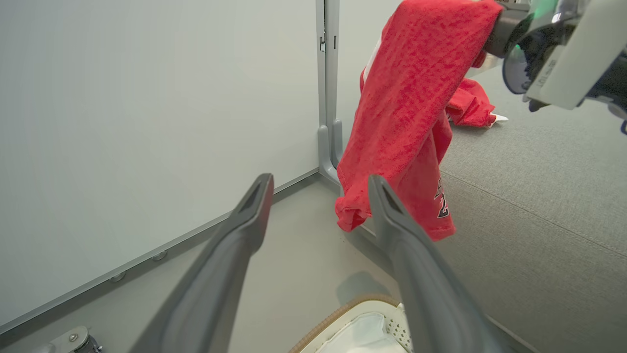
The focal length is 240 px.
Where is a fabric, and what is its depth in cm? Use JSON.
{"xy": [469, 109], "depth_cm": 42.7}
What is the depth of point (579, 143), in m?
0.381
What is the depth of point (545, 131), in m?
0.412
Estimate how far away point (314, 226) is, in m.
0.707
